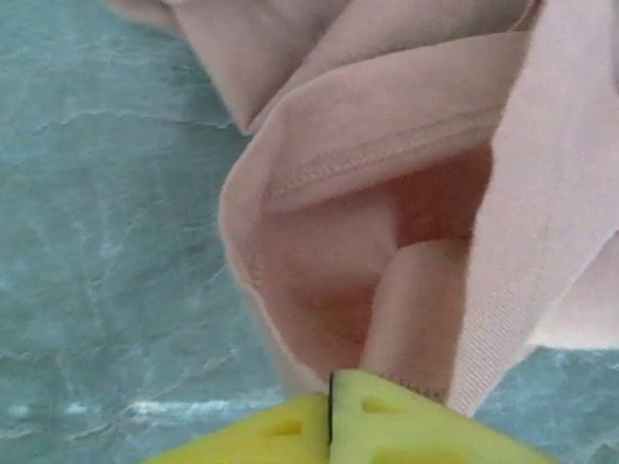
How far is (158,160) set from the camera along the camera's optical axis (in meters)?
0.207

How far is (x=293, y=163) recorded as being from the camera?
0.169 metres

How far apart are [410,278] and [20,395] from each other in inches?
5.41

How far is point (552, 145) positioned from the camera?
141 millimetres

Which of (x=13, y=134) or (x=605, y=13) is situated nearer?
(x=605, y=13)

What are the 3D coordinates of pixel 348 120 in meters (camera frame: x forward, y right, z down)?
(0.165, 0.010, -0.029)

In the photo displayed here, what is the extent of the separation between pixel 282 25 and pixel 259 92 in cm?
2.1

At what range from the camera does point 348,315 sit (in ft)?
0.617

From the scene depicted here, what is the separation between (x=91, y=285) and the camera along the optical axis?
0.700ft

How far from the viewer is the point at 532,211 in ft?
0.447

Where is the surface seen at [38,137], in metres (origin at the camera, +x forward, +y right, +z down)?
(0.200, -0.084, -0.030)

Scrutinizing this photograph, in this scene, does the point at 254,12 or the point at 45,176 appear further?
the point at 45,176

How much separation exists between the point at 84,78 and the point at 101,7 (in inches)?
0.88

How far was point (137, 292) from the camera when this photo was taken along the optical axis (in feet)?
0.708

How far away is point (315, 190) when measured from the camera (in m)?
0.173

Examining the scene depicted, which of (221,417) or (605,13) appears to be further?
(221,417)

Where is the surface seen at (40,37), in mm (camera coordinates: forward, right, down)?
(194, -82, -60)

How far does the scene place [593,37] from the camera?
0.151 metres

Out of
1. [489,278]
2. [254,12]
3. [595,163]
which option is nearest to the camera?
[489,278]

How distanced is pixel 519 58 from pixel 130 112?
118mm

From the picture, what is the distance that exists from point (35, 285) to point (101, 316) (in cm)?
2.3

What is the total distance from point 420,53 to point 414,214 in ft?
0.163

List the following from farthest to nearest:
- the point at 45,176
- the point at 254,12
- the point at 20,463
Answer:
the point at 20,463 → the point at 45,176 → the point at 254,12
